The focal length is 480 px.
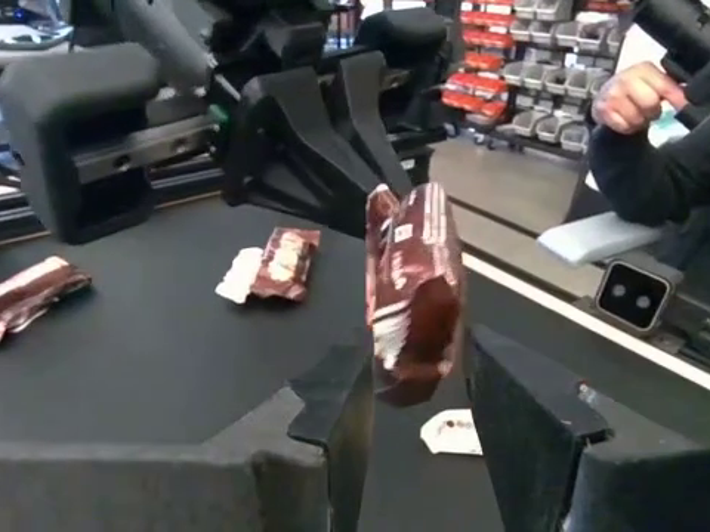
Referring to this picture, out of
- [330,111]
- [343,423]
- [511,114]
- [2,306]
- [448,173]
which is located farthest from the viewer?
[511,114]

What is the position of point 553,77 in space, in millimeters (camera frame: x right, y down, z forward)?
(1438, -1362, 3384)

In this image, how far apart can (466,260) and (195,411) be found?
0.876 ft

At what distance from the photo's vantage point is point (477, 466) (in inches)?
9.71

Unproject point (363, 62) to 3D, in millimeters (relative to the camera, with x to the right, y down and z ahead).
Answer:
(3, -80, 190)

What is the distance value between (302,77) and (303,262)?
24.2 cm

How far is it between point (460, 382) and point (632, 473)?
260 millimetres

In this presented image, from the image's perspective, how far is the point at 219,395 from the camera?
288mm

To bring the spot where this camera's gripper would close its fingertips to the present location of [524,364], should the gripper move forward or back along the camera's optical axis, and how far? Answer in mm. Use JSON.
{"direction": "back", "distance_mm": 27}

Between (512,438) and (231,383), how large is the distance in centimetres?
24.2

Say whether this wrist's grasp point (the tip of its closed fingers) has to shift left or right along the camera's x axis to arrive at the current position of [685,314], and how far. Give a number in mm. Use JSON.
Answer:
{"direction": "right", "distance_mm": 217}

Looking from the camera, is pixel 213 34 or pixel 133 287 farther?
pixel 133 287

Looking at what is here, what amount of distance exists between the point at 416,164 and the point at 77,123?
0.644 m

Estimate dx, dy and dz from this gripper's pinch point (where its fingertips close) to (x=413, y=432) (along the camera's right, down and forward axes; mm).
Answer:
(17, 73, 157)

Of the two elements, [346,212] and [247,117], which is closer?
[247,117]

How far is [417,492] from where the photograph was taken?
9.19 inches

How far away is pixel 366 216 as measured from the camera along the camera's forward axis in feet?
0.554

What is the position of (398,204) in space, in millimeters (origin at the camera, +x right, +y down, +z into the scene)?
(16, -22, 169)

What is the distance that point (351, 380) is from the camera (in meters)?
0.077

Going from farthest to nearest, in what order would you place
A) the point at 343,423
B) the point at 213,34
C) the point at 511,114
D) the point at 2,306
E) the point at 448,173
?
1. the point at 511,114
2. the point at 448,173
3. the point at 2,306
4. the point at 213,34
5. the point at 343,423

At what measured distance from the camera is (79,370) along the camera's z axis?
30.3 cm

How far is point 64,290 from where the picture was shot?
14.32 inches

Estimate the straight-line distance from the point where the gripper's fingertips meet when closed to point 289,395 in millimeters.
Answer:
44

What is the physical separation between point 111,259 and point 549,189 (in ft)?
9.497

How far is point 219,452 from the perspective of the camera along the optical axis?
0.121 ft

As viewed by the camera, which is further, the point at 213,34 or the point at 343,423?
the point at 213,34

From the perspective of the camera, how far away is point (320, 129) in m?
0.175
